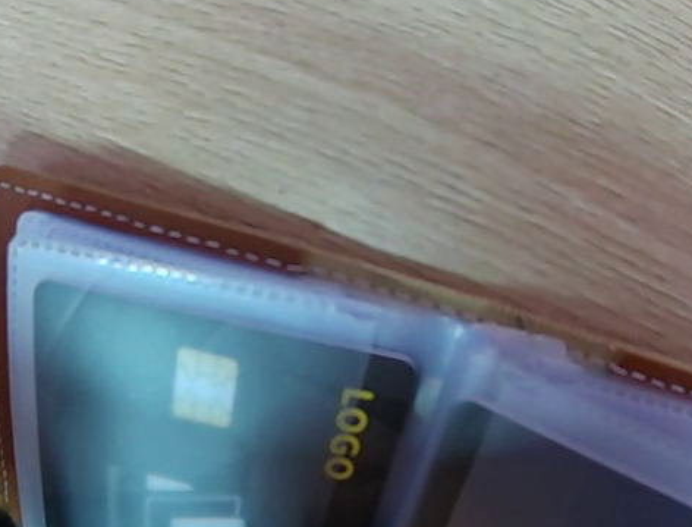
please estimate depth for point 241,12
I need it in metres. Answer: Its depth is about 0.080m.
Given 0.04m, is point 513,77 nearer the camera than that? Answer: no
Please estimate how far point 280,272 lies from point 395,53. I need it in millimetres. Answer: About 32mm apart.
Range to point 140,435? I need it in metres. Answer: Estimated at 0.085m.
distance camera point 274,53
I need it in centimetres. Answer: Close to 8.1cm.
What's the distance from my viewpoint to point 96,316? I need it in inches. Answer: Approximately 3.2in.
